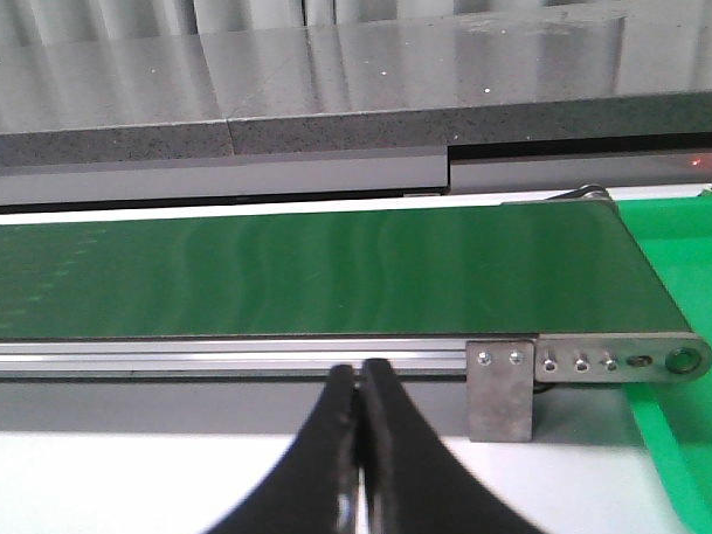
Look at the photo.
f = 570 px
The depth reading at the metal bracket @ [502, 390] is 11.7 inches.
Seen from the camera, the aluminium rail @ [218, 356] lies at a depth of 12.3 inches.
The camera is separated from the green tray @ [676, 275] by 16.7 inches.
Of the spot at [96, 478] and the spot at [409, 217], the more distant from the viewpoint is the spot at [409, 217].
